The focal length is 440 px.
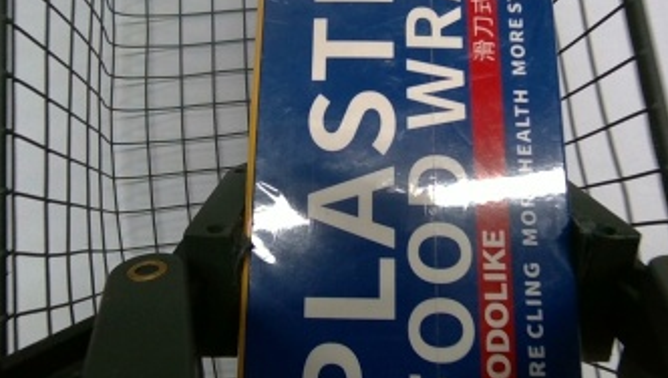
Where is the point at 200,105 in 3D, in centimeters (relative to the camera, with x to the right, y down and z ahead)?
(-5.5, -3.4, 18.1)

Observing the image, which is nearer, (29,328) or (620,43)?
(29,328)

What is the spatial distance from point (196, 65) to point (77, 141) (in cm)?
5.7

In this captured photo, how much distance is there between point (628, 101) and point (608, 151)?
25mm

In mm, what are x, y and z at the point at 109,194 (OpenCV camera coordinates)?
(-89, 2, 176)

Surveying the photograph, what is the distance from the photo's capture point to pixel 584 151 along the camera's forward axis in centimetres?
18.2

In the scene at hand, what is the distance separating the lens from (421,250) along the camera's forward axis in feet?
0.210

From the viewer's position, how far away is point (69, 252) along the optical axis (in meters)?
0.155

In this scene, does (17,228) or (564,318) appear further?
(17,228)

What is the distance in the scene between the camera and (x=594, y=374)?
16.9 centimetres

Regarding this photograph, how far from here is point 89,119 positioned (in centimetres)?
17.2

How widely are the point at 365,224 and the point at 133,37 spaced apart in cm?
16.5

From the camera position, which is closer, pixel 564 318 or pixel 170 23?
pixel 564 318

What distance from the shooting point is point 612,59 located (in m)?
0.188

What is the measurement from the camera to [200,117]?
18.1 centimetres

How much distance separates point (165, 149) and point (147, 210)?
0.083ft

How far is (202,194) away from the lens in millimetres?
177

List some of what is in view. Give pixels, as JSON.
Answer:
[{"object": "dark wire basket", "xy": [119, 95]}]
